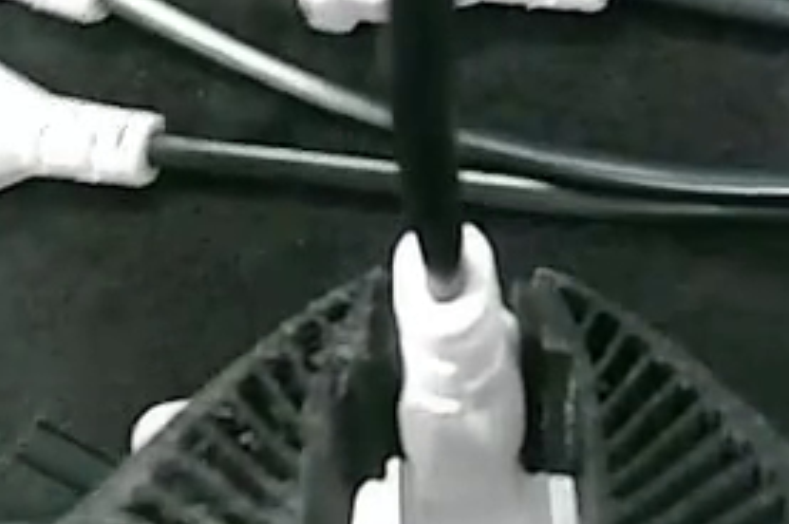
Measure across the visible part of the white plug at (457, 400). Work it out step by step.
Actual span: about 1.1 cm
Edges: (399, 403), (521, 397)
Apparent span = sqrt((521 - 399)^2 + (403 - 397)^2) = 122 px
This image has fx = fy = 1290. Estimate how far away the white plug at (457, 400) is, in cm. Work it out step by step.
Depth = focal length * actual span / apparent span = 1290 * 1.1 / 122 = 11.6 cm
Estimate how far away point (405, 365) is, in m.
0.119
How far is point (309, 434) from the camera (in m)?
0.106
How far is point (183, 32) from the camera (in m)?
0.176
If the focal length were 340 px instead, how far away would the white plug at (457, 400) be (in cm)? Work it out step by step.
Depth = focal length * actual span / apparent span = 340 * 1.1 / 122 = 3.1 cm
